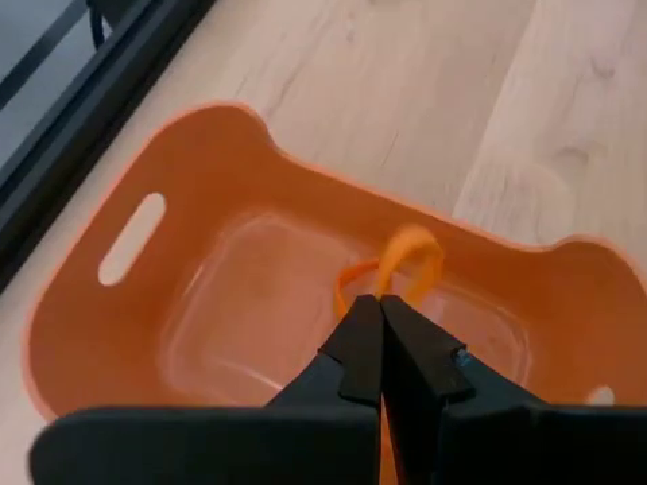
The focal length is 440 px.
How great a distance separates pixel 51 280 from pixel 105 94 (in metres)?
0.109

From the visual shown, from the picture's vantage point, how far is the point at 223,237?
178 mm

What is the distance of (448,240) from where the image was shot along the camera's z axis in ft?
0.488

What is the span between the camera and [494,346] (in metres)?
0.160

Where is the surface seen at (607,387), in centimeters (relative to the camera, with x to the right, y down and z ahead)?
(7.7, 3.9, 11.5)

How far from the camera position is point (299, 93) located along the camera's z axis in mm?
211

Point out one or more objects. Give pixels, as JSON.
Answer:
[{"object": "orange band", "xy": [401, 264]}]

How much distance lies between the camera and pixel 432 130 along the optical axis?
19.9cm

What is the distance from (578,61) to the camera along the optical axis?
20.7 centimetres

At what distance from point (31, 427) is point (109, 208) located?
9.8 cm

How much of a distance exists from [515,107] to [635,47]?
2.83 inches

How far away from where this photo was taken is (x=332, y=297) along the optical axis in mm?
170

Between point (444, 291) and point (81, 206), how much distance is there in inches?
6.33

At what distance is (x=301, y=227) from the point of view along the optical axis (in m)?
0.179

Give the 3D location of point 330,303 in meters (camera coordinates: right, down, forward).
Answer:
(0.003, 0.024, 0.169)

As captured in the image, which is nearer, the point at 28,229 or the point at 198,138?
the point at 198,138

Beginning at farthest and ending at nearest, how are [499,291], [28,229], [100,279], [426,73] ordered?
[426,73]
[28,229]
[499,291]
[100,279]

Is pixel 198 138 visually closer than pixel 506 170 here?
Yes
